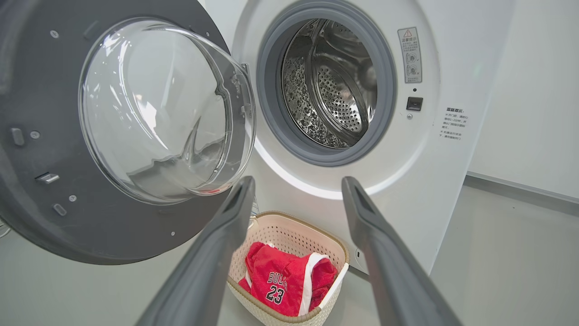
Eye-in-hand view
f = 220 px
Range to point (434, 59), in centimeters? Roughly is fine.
29
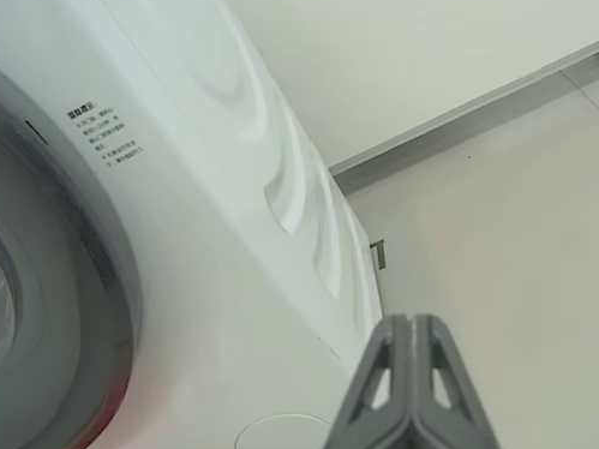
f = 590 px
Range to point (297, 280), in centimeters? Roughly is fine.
53
